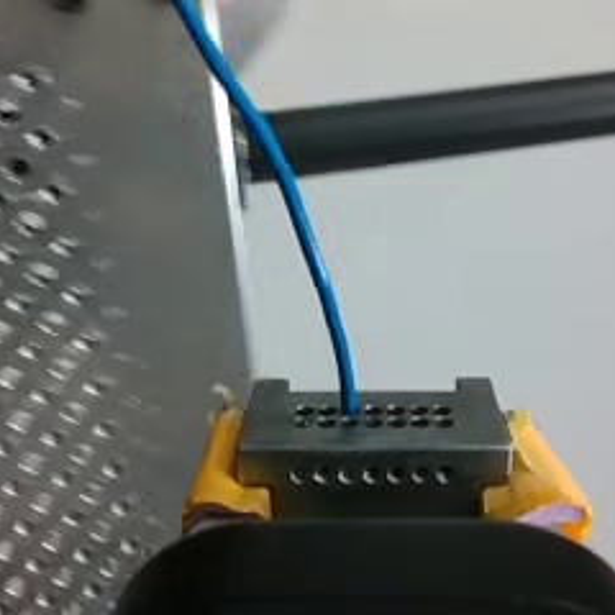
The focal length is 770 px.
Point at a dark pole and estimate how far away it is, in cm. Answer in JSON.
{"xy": [362, 134], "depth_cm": 32.6}
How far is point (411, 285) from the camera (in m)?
1.017
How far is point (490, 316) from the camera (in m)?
1.085
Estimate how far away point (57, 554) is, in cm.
33.6
